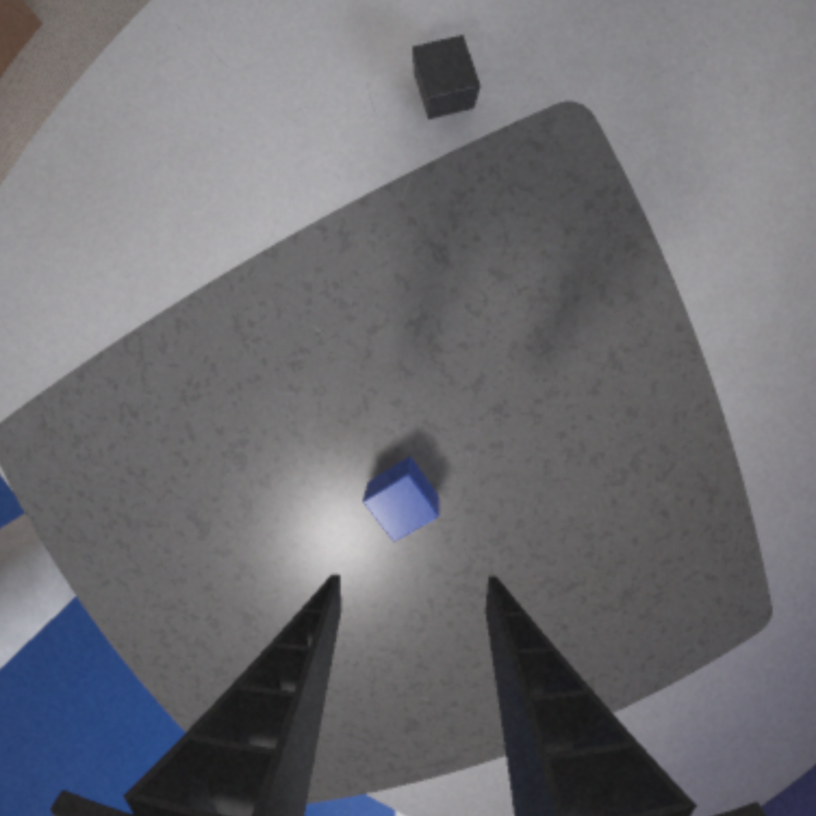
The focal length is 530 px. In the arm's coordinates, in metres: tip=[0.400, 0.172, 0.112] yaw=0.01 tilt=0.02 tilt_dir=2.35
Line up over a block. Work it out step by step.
Block: pixel (402, 500)
Going straight down, the gripper lands at: (417, 504)
Offset right in the picture ≈ -0.006 m
Offset up in the picture ≈ 0.002 m
Picture right, in the arm's axes = (cos(yaw), sin(yaw)) = (cos(0.01), sin(0.01)) = (1.000, 0.010)
Picture up, in the arm's axes = (-sin(yaw), cos(yaw)) = (-0.010, 1.000)
Move = offset right * picture right + offset up * picture up = -0.006 * (1.000, 0.010) + 0.002 * (-0.010, 1.000) = (-0.006, 0.002) m
Target = tip + move = (0.400, 0.172) + (-0.006, 0.002) = (0.394, 0.174) m
Length of the move = sqrt((-0.006)^2 + 0.002^2) = 0.006 m
Lined up before the move (within 0.02 m)? 0.006 < 0.02, so yes
